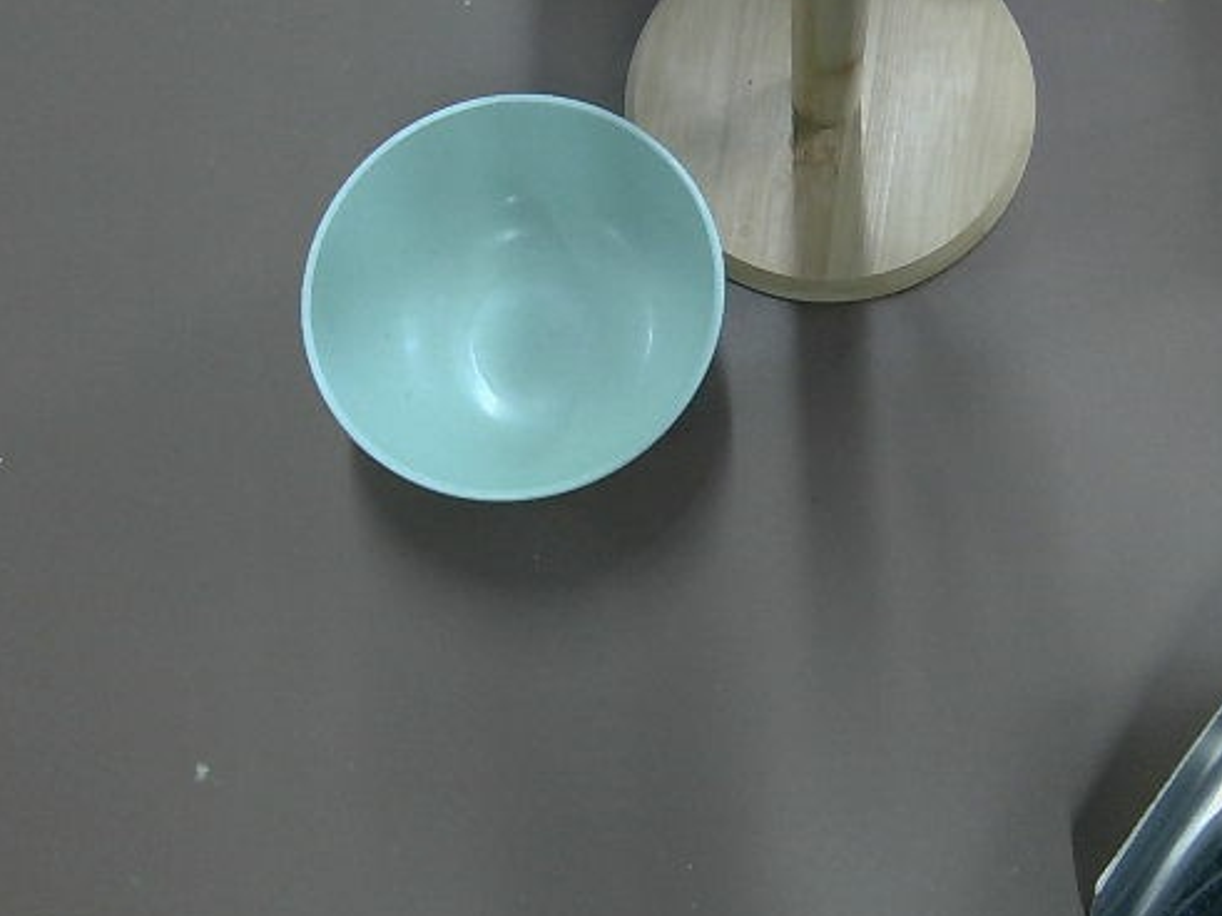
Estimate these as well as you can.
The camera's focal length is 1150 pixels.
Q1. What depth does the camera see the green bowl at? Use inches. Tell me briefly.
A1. Close to 16.3 inches.

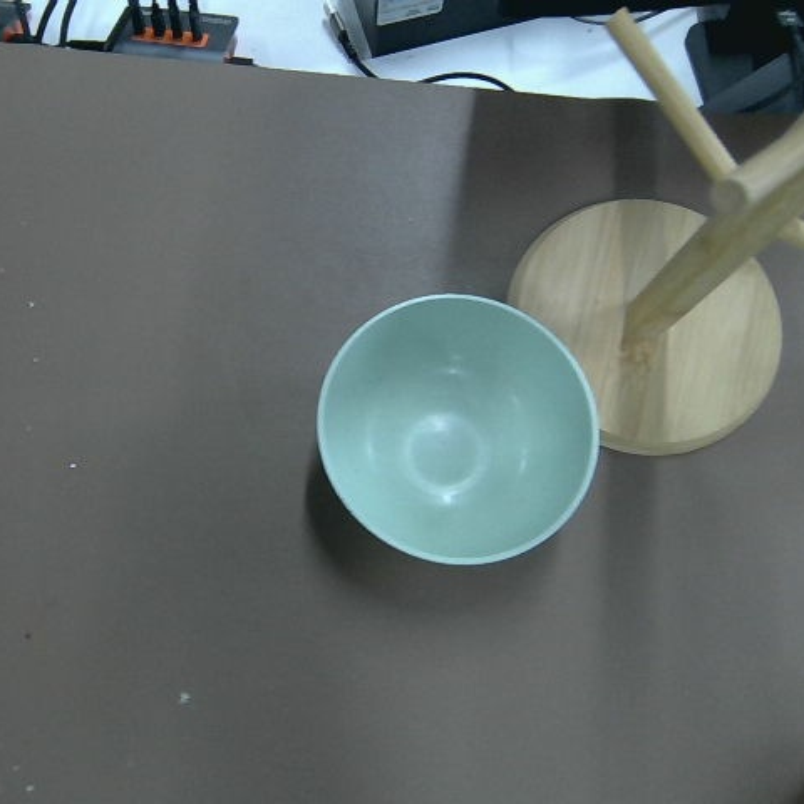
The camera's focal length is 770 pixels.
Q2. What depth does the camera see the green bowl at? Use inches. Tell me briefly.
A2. Close to 16.7 inches.

